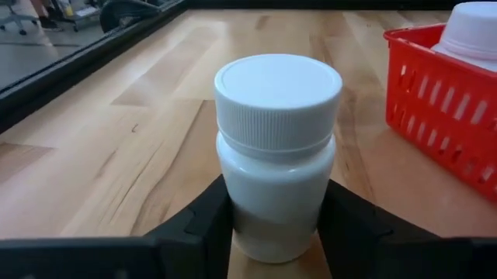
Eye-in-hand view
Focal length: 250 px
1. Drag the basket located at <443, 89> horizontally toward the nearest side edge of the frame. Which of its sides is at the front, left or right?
right
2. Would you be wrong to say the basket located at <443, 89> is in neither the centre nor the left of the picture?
no
